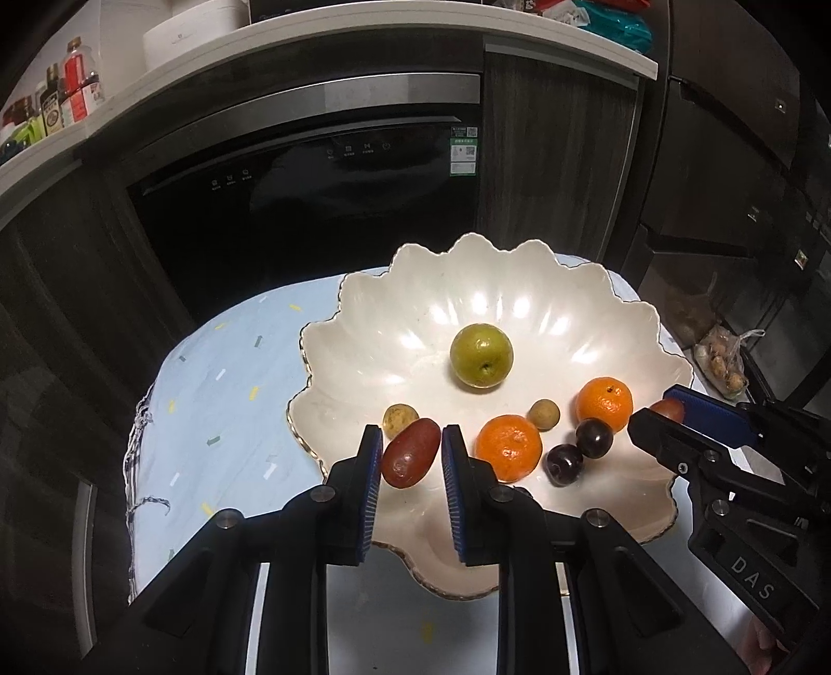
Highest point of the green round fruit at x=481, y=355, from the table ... 0.058 m
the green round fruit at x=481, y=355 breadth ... 0.047 m
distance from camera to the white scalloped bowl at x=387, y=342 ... 0.260 m
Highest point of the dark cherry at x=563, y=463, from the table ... 0.036 m
